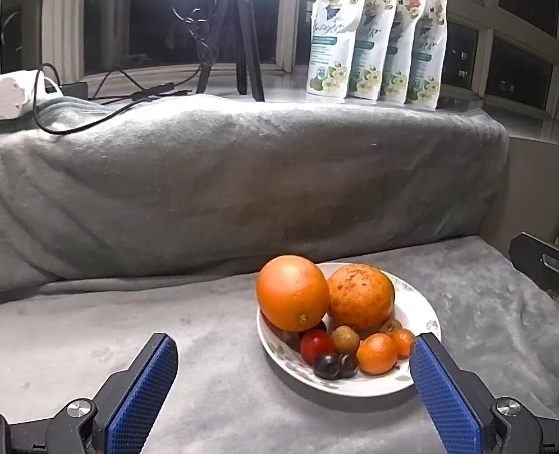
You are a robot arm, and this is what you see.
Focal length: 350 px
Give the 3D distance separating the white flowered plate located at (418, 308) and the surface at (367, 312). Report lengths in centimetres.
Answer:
7.2 cm.
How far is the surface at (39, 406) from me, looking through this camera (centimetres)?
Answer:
22.4 cm.
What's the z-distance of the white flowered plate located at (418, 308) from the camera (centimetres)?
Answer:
33.3 cm.
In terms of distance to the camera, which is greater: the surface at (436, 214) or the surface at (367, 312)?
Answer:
The surface at (436, 214).
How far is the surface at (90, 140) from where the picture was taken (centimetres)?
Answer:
29.5 cm.
